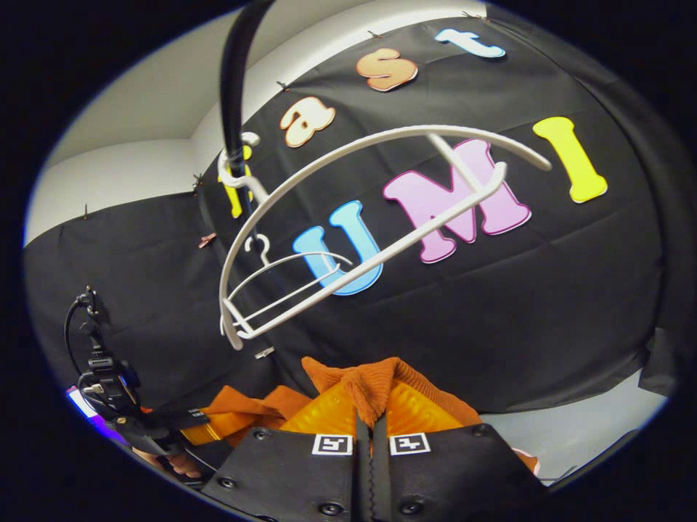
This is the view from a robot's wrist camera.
If I'm looking through this camera, how far away is the spot at pixel (x=306, y=419)? Report lengths in meters. Answer in a sentence.

The spot at pixel (x=306, y=419) sits about 0.083 m away.

Which one is farther, camera-wise: the spot at pixel (x=358, y=425) or the spot at pixel (x=436, y=242)? Answer in a sentence.

The spot at pixel (x=436, y=242) is the farther one.

Please tell me the depth of the spot at pixel (x=314, y=243) as seen from the camera. Report lengths in meters. Tell me briefly.

About 0.832 m.

Compare the depth of the spot at pixel (x=362, y=129) and the spot at pixel (x=521, y=141). Which is farther? Answer in a sentence.

My answer is the spot at pixel (x=362, y=129).

what is distance of the spot at pixel (x=322, y=251) to the camera
Report lengths in meters. Tell me briefly.

0.821 m.

How far off is the spot at pixel (x=322, y=251) from the spot at pixel (x=362, y=129)? Report lengths in meters. Tell me briefly.

0.501 m

